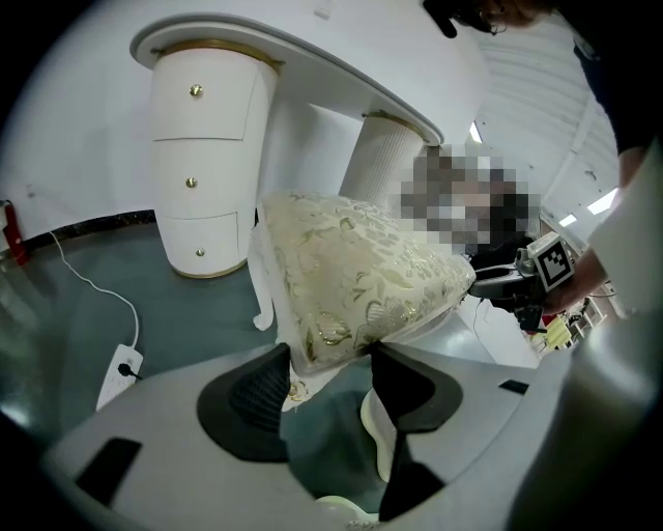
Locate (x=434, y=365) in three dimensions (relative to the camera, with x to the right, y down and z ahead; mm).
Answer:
(58, 56, 70)

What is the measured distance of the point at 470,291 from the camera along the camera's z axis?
214 millimetres

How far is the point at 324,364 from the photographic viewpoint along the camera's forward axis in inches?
3.76

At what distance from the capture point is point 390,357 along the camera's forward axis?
0.283ft

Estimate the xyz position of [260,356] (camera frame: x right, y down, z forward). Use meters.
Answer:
(-0.044, 0.055, 0.085)

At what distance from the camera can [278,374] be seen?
9.0cm

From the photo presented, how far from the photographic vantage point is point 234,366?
0.069 m

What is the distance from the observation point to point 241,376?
0.061 metres

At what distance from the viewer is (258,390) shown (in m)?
0.070

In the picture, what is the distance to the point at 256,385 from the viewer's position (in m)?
0.069

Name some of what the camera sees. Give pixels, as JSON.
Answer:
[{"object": "red extinguisher", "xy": [9, 233]}, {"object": "white dressing table", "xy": [310, 62]}, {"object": "drawer pedestal", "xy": [200, 175]}]
